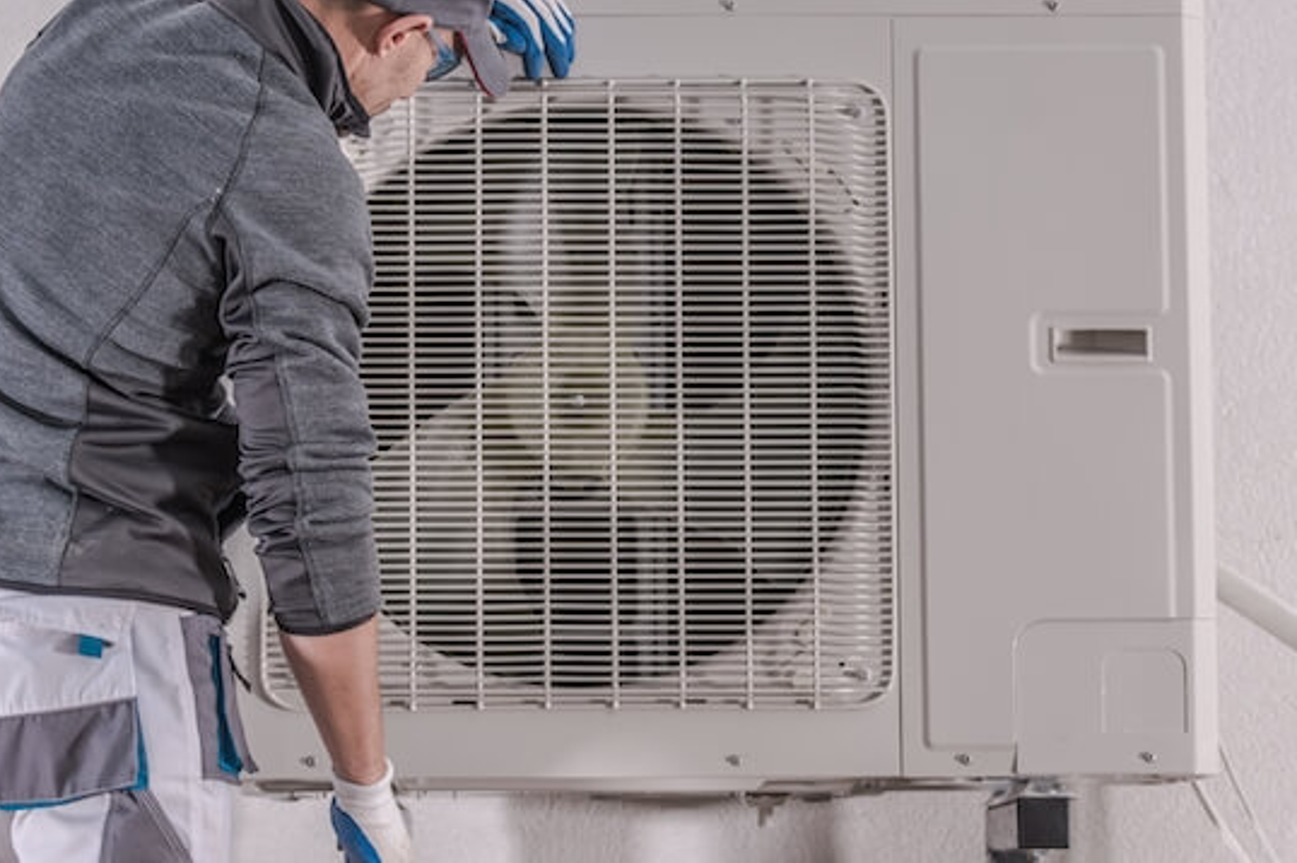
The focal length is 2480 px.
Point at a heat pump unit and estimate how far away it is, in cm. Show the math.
Location: (791, 406)
Opposite edges: (242, 659), (1204, 210)
Size in pixels = sqrt((1204 - 242)^2 + (659 - 210)^2) = 1062 px
Actual size ≈ 108.3 cm
Distance from the camera = focal length * actual size / size in pixels = 2480 * 108.3 / 1062 = 252.9 cm
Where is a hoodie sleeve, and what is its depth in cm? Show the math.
Location: (304, 370)
Opposite edges: (285, 124), (319, 630)
Size in pixels = sqrt((319 - 285)^2 + (630 - 124)^2) = 507 px
Actual size ≈ 45.4 cm
Distance from the camera = focal length * actual size / size in pixels = 2480 * 45.4 / 507 = 222.1 cm
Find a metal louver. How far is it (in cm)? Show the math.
Location: (632, 398)
Opposite edges: (623, 80), (642, 707)
Size in pixels = sqrt((642 - 623)^2 + (707 - 80)^2) = 627 px
Actual size ≈ 63.9 cm
Distance from the camera = focal length * actual size / size in pixels = 2480 * 63.9 / 627 = 252.7 cm
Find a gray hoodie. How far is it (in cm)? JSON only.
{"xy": [157, 304], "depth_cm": 222.1}
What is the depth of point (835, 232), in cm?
254.8
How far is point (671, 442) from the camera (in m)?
2.525
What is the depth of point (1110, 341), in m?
2.545
